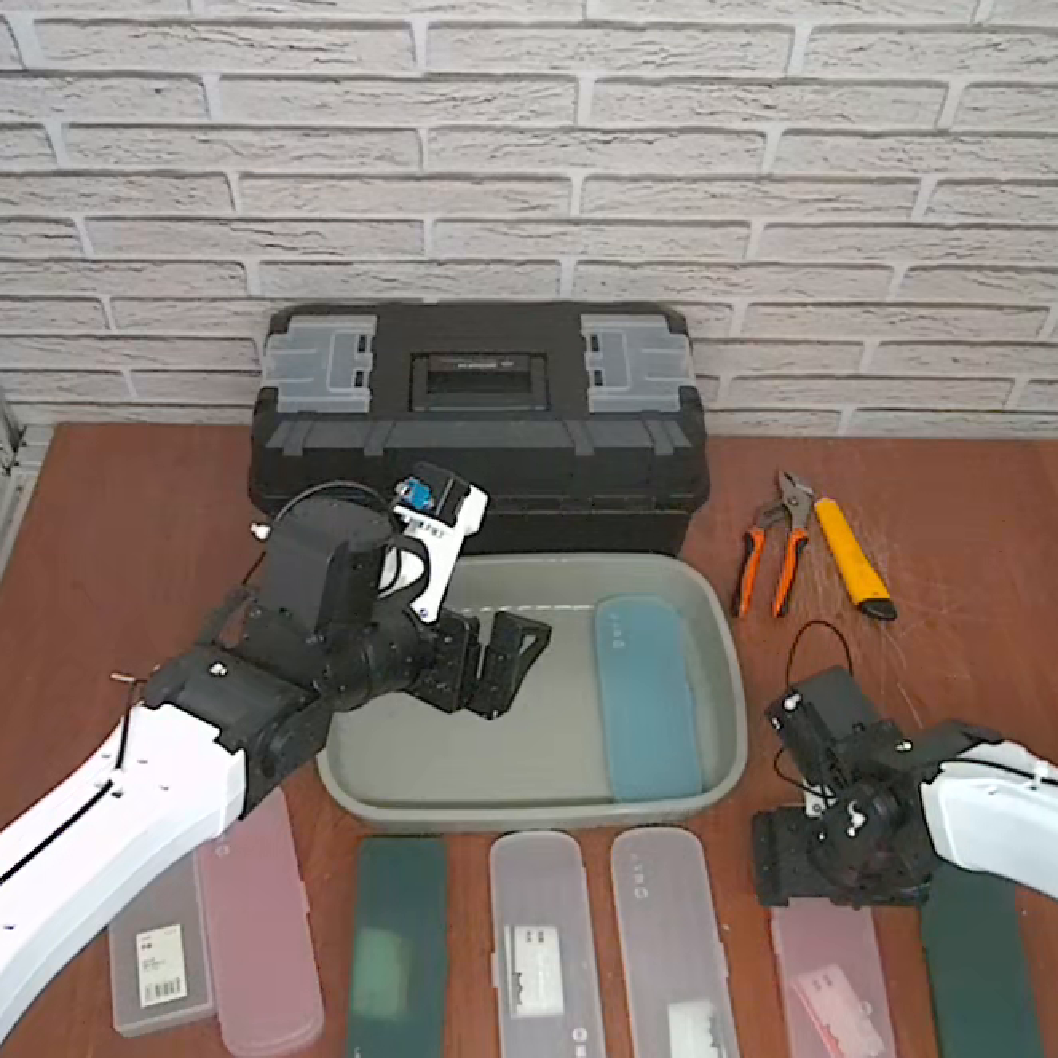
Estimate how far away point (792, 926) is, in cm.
89.1
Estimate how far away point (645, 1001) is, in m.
0.859
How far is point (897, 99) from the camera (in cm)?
97.5
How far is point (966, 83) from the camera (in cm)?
96.6
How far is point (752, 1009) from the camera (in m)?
0.863
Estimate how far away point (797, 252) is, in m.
1.094
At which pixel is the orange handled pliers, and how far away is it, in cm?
(790, 511), 116.6 cm
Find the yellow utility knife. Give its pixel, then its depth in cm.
(865, 586), 109.7 cm
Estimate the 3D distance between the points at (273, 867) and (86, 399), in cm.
58.4
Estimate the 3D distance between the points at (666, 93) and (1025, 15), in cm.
28.5
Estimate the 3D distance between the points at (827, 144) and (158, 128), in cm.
58.2
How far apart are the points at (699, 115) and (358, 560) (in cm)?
57.6
